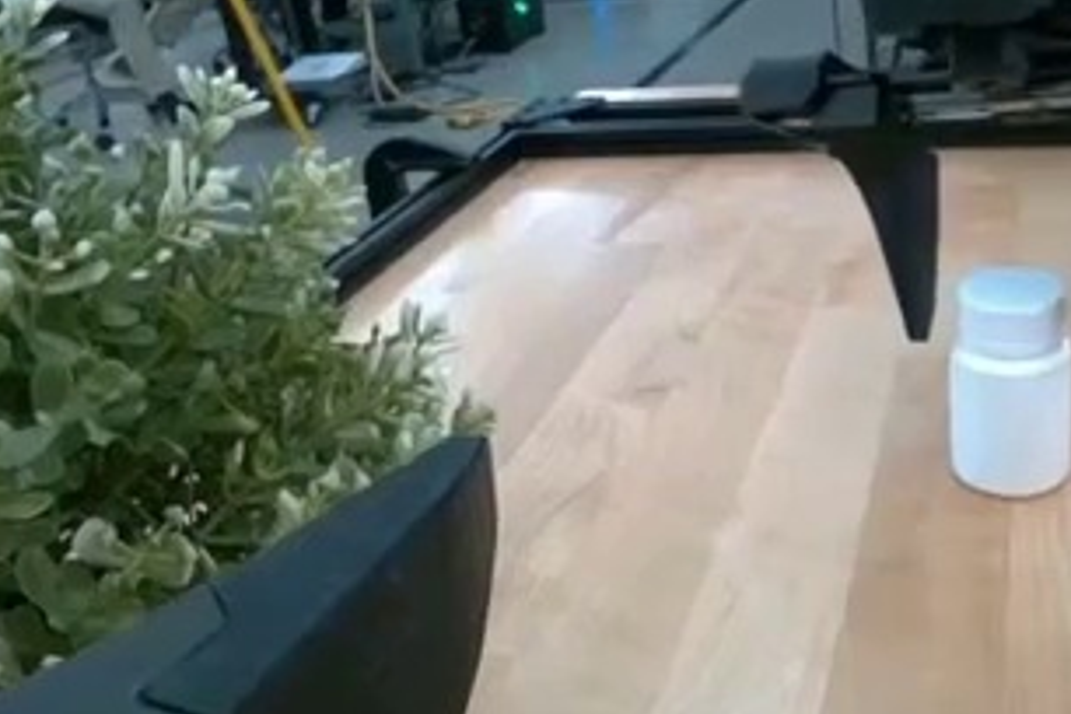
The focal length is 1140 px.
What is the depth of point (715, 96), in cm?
83.2
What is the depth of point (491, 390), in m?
0.498
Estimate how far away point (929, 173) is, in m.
0.396
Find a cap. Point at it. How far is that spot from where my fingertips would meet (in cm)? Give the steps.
Where the fingertips would meet: pixel (807, 465), depth ≈ 11.0 cm
Cap: pixel (1009, 295), depth ≈ 36.7 cm
Ahead = object depth − fingertip depth = 36.7 − 11.0 = 25.7 cm
Right of the fingertips ≈ 8.9 cm
Down from the fingertips ≈ -1.0 cm
Distance = √(ahead² + right² + down²) = √(25.7² + 8.9² + (-1.0)²) = 27.2 cm
